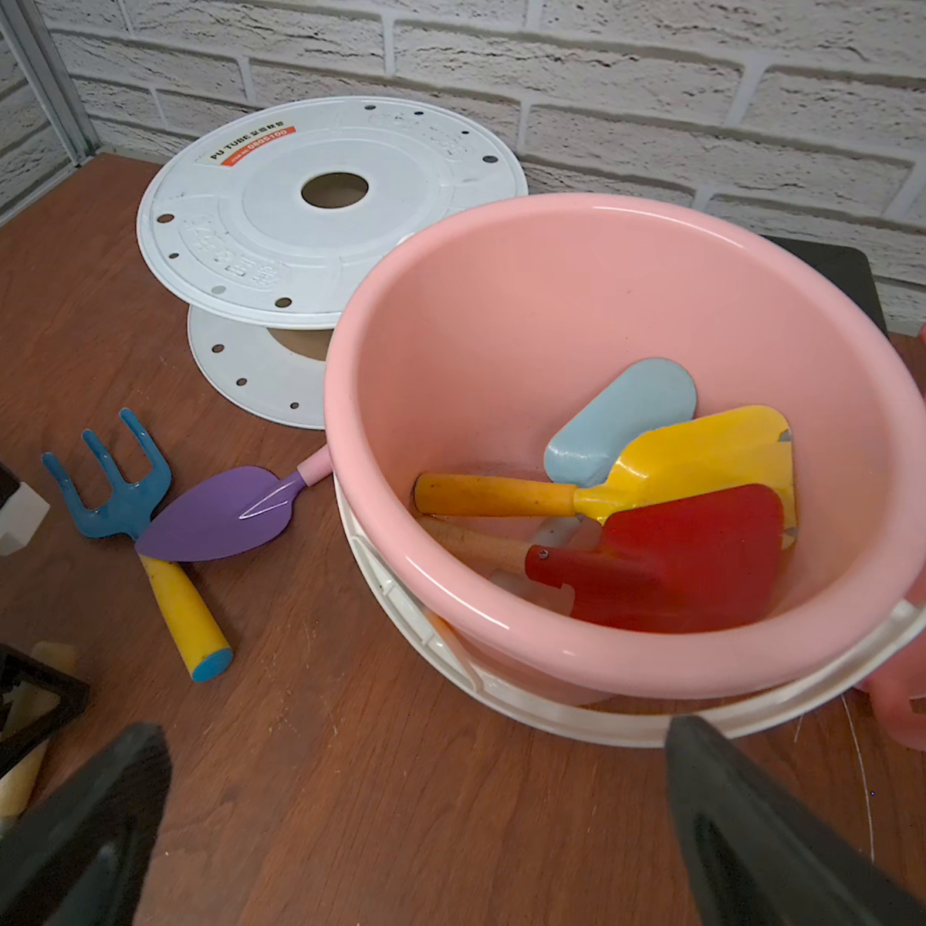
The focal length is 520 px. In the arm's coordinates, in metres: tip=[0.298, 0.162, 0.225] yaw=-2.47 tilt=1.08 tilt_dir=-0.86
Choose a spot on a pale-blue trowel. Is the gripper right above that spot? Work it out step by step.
Pale-blue trowel: at (646, 400)
Where the gripper would land: (442, 817)
Error right in the image ≈ 0.121 m
Error up in the image ≈ 0.182 m
Image right, in the arm's axes = (cos(yaw), sin(yaw)) = (cos(-2.47), sin(-2.47)) = (-0.783, -0.622)
Image up, in the arm's axes = (-sin(yaw), cos(yaw)) = (0.622, -0.783)
Move = error right · image right + error up · image up = 0.121 · (-0.783, -0.622) + 0.182 · (0.622, -0.783) = (0.018, -0.218) m
Target = tip + move = (0.298, 0.162) + (0.018, -0.218) = (0.316, -0.056) m
Distance to move = √(0.018² + (-0.218)²) = 0.219 m
Lined up (within 0.02 m)? 0.219 ≥ 0.02, so no
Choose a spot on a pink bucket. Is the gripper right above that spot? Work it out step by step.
Pink bucket: at (512, 306)
Where the gripper would land: (442, 817)
Error right in the image ≈ 0.045 m
Error up in the image ≈ 0.216 m
Image right, in the arm's axes = (cos(yaw), sin(yaw)) = (cos(-2.47), sin(-2.47)) = (-0.783, -0.622)
Image up, in the arm's axes = (-sin(yaw), cos(yaw)) = (0.622, -0.783)
Move = error right · image right + error up · image up = 0.045 · (-0.783, -0.622) + 0.216 · (0.622, -0.783) = (0.099, -0.197) m
Target = tip + move = (0.298, 0.162) + (0.099, -0.197) = (0.397, -0.035) m
Distance to move = √(0.099² + (-0.197)²) = 0.220 m
Lined up (within 0.02 m)? 0.220 ≥ 0.02, so no
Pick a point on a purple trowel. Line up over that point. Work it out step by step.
Purple trowel: at (234, 512)
Where the gripper would land: (442, 817)
Error right in the image ≈ -0.144 m
Error up in the image ≈ 0.167 m
Image right, in the arm's axes = (cos(yaw), sin(yaw)) = (cos(-2.47), sin(-2.47)) = (-0.783, -0.622)
Image up, in the arm's axes = (-sin(yaw), cos(yaw)) = (0.622, -0.783)
Move = error right · image right + error up · image up = -0.144 · (-0.783, -0.622) + 0.167 · (0.622, -0.783) = (0.217, -0.041) m
Target = tip + move = (0.298, 0.162) + (0.217, -0.041) = (0.515, 0.121) m
Distance to move = √(0.217² + (-0.041)²) = 0.221 m
Lined up before moving (within 0.02 m)? 0.221 ≥ 0.02, so no
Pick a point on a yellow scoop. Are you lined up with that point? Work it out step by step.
Yellow scoop: at (733, 448)
Where the gripper would land: (442, 817)
Error right in the image ≈ 0.139 m
Error up in the image ≈ 0.130 m
Image right, in the arm's axes = (cos(yaw), sin(yaw)) = (cos(-2.47), sin(-2.47)) = (-0.783, -0.622)
Image up, in the arm's axes = (-sin(yaw), cos(yaw)) = (0.622, -0.783)
Move = error right · image right + error up · image up = 0.139 · (-0.783, -0.622) + 0.130 · (0.622, -0.783) = (-0.028, -0.188) m
Target = tip + move = (0.298, 0.162) + (-0.028, -0.188) = (0.270, -0.026) m
Distance to move = √((-0.028)² + (-0.188)²) = 0.190 m
Lined up (within 0.02 m)? 0.190 ≥ 0.02, so no
